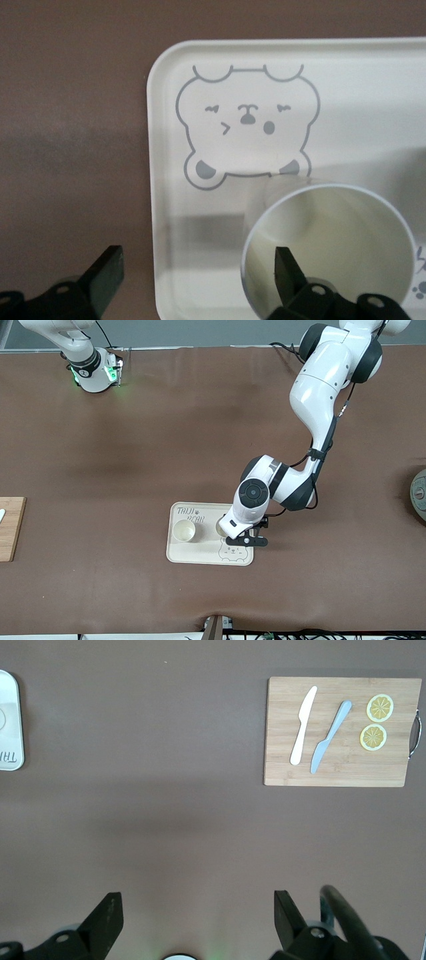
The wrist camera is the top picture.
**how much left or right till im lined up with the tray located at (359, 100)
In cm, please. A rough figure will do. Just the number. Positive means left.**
-11

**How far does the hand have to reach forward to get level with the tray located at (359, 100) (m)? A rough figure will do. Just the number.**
0.03

